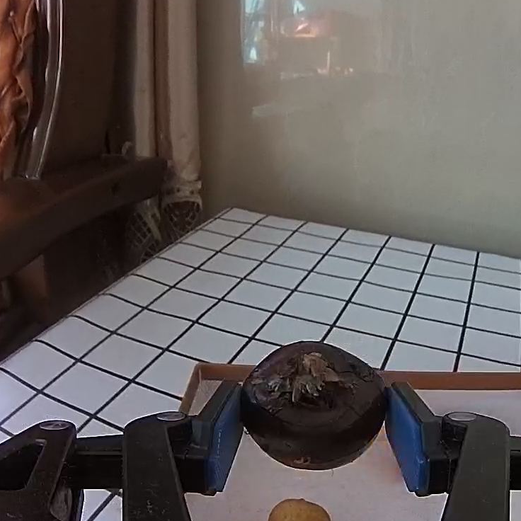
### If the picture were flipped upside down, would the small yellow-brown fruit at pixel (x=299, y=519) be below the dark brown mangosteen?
no

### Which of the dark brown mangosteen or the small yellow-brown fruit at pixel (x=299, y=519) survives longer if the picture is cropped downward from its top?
the small yellow-brown fruit

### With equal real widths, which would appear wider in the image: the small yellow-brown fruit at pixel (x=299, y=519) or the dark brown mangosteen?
the dark brown mangosteen

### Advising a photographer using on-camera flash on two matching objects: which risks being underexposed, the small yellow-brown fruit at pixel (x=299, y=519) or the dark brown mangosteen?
the small yellow-brown fruit

